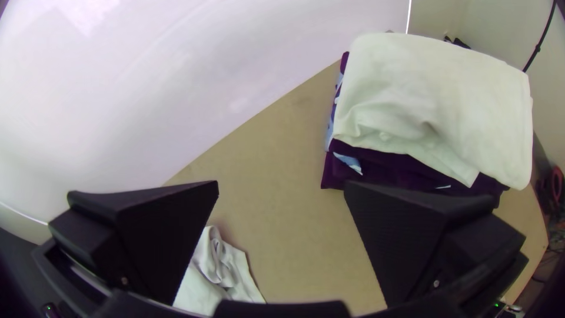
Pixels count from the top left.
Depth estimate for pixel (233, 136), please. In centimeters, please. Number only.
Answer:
42.2
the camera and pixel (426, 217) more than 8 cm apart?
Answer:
nope
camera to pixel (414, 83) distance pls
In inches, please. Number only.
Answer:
7.3
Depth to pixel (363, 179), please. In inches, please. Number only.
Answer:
10.3
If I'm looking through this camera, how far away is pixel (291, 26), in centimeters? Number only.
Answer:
43.8
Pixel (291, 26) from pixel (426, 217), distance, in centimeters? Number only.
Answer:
48.8
